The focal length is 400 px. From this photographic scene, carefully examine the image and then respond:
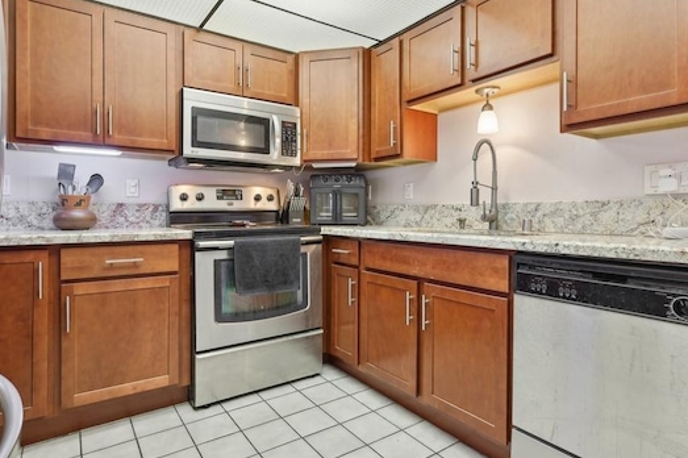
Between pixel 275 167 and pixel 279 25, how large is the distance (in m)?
0.89

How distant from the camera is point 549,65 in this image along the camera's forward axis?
1765mm

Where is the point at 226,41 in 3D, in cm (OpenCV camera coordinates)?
(-73, -117, 246)

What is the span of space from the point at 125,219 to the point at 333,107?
150cm

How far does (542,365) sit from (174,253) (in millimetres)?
1722

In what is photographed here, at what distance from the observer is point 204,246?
2077mm

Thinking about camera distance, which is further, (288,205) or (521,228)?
(288,205)

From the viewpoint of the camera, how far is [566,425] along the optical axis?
53.6 inches

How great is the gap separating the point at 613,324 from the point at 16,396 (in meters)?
1.53

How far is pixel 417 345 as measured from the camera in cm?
193

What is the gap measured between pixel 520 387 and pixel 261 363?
1.37 metres

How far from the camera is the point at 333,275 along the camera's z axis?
2511mm

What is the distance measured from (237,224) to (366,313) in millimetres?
1028

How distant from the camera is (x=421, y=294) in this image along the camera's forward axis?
1902 millimetres

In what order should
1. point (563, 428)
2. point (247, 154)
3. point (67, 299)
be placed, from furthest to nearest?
1. point (247, 154)
2. point (67, 299)
3. point (563, 428)

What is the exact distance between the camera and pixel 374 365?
7.22 ft

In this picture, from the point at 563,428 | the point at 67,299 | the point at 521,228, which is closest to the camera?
the point at 563,428

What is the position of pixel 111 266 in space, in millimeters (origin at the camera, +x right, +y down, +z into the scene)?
(-1098, 176, 1870)

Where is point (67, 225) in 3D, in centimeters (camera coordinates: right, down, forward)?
(-141, -2, 201)

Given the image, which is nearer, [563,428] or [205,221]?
[563,428]

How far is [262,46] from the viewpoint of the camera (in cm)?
260

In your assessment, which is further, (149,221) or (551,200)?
(149,221)

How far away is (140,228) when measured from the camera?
2.44m
